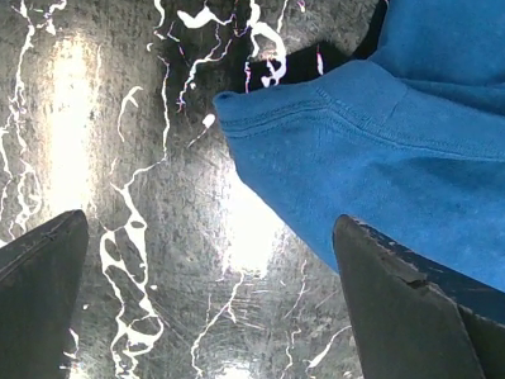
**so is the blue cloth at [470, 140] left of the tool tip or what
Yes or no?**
No.

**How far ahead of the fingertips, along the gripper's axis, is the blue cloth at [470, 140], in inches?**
The blue cloth at [470, 140] is 2.5 in ahead.

